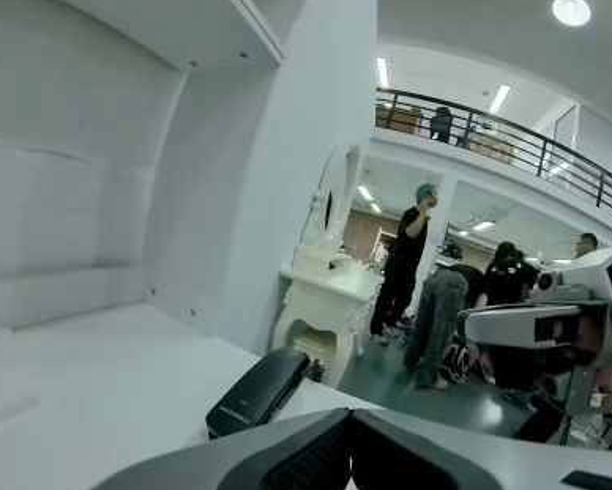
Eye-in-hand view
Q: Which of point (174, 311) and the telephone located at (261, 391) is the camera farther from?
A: point (174, 311)
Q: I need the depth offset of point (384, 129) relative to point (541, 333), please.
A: 297.5 centimetres
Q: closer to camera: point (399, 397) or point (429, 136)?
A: point (399, 397)
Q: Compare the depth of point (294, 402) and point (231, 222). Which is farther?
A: point (231, 222)
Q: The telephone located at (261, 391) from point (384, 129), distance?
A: 352.8 centimetres
